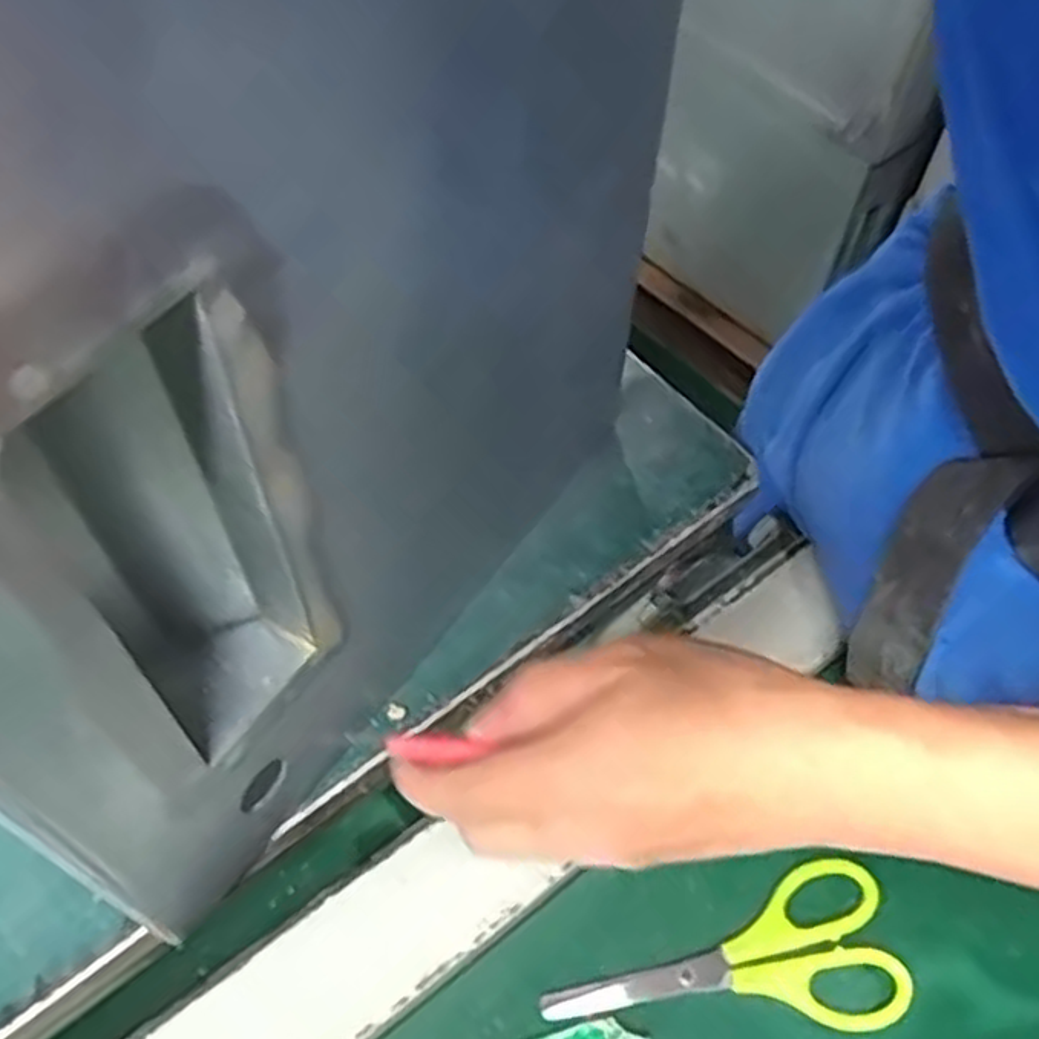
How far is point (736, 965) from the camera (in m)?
0.344
